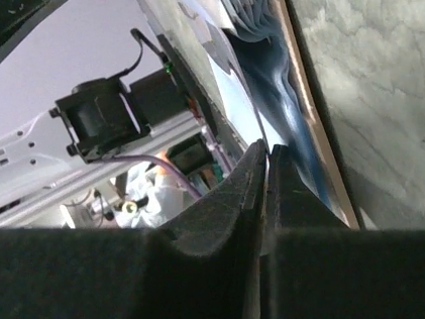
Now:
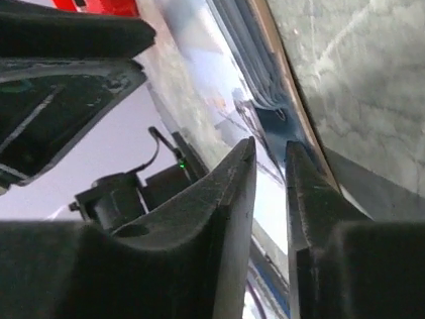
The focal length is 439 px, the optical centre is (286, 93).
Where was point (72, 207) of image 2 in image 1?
[52, 113]
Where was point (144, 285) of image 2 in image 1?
on the gripper
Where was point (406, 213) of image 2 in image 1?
out of view
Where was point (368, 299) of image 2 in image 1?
on the gripper
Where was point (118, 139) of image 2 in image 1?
[102, 42]
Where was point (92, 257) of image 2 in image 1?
on the gripper
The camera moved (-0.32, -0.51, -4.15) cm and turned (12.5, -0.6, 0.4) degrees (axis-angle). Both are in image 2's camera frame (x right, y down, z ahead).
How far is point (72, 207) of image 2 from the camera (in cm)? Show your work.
Same point in image 1: (52, 113)
Lens distortion: small
With the camera's turn undone = (52, 113) rotated by (-12.5, 0.6, -0.4) degrees = (50, 213)
Disparity in x = 50 - 72 = -22 px
Pixels from centre = 50 - 286 = -236 px
Depth = (focal length * move right - pixels from centre * move ahead) / disparity = (439 * (-0.32) - (-236) * (-4.15)) / (-22) = (-140.48 - 979.4) / (-22) = -1119.88 / (-22) = 50.9 cm
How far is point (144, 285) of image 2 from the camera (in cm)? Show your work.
Same point in image 1: it moves with the camera, so can't triangulate
Depth by eye ~ 4.7 cm
